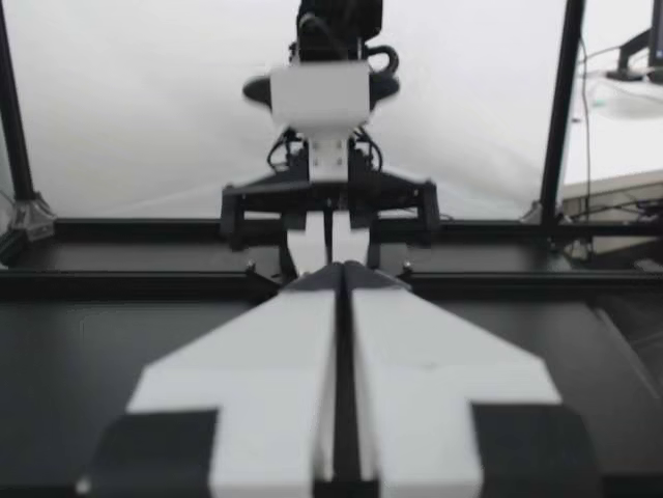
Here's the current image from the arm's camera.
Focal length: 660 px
Q1. From this vantage point, how far off is pixel (x=102, y=48) in m? Answer in a sentence.
A1. It's 0.860 m away.

Q2. is pixel (x=627, y=254) nearer to camera compared to pixel (x=121, y=297)
True or false?
A2. False

Q3. Which is more close to camera, pixel (x=254, y=129) or pixel (x=160, y=279)? Answer in a sentence.
A3. Pretty sure it's pixel (x=160, y=279).

